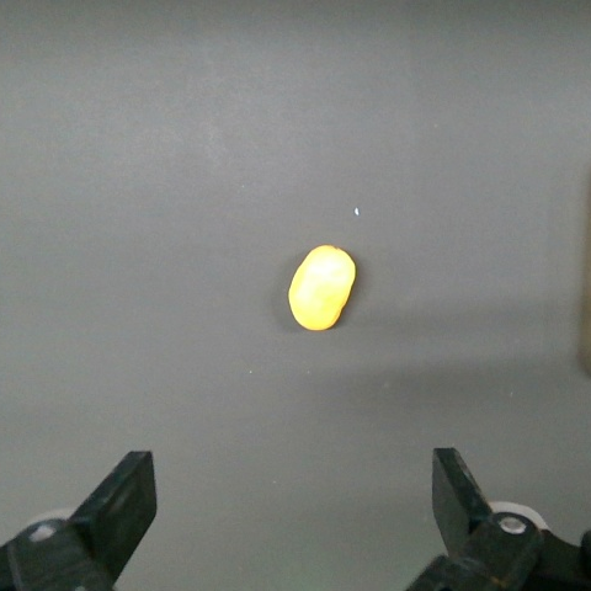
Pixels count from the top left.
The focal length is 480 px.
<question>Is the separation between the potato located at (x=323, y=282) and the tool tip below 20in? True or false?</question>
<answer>true</answer>
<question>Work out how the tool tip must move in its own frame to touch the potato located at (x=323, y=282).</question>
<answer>right by 0.3in, up by 2.1in, forward by 12.8in</answer>
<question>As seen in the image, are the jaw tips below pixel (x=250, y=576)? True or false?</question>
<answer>false</answer>
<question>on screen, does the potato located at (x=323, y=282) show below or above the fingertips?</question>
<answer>above</answer>
